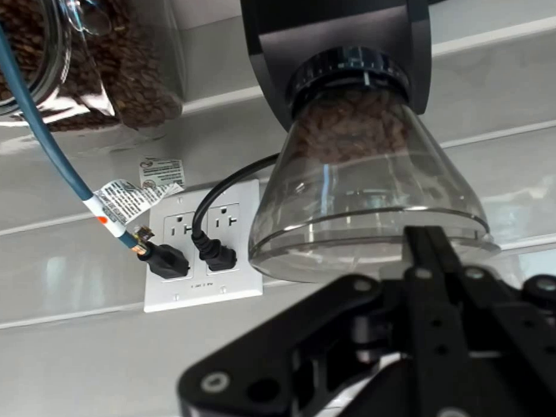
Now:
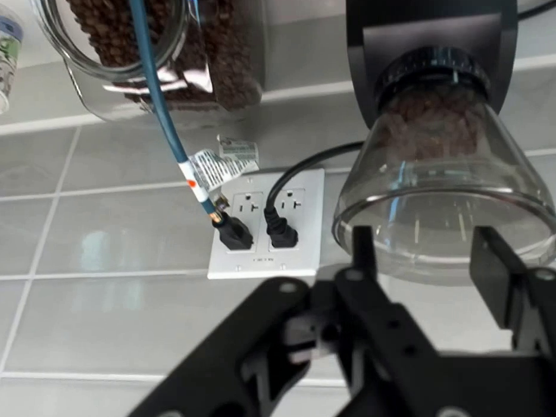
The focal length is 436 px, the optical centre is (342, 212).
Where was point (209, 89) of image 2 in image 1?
[110, 112]
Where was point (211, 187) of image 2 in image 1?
[128, 218]
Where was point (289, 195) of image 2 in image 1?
[223, 212]
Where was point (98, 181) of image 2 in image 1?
[17, 218]
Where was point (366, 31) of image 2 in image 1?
[263, 38]
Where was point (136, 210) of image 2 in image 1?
[62, 246]
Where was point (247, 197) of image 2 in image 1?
[178, 219]
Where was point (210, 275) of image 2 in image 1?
[146, 308]
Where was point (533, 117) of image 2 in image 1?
[468, 101]
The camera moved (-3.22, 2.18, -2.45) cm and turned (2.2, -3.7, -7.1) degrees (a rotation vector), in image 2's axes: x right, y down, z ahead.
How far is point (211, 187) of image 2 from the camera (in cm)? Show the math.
Match in image 1: (128, 218)
Lens distortion: small
Corrected for the turn = (128, 218) rotated by (-2.2, 3.7, 7.1) degrees = (162, 210)
Shift in x = 162 - 211 = -49 px
Pixels from centre = 162 - 342 = -180 px
Depth = (focal length * move right - pixels from centre * move ahead) / shift = (436 * (-3.22) - (-180) * (-2.45)) / (-49) = (-1403.92 - 441) / (-49) = -1844.92 / (-49) = 37.7 cm
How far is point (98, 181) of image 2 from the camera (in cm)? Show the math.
Match in image 1: (17, 218)
Lens distortion: small
Corrected for the turn = (17, 218) rotated by (-2.2, 3.7, 7.1) degrees = (60, 197)
Shift in x = 60 - 98 = -38 px
Pixels from centre = 60 - 342 = -282 px
Depth = (focal length * move right - pixels from centre * move ahead) / shift = (436 * (-3.22) - (-282) * (-2.45)) / (-38) = (-1403.92 - 690.9) / (-38) = -2094.82 / (-38) = 55.1 cm
